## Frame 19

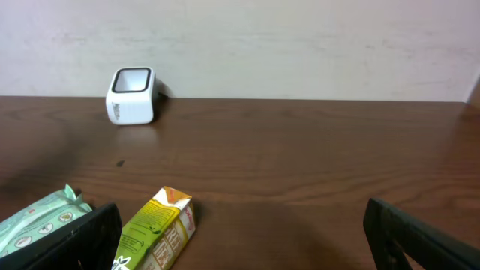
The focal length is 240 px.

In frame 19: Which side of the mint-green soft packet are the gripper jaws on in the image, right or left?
right
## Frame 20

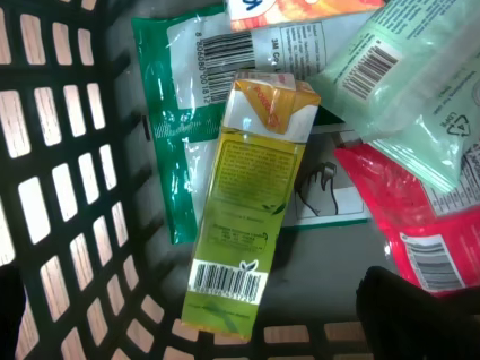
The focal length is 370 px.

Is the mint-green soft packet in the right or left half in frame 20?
right
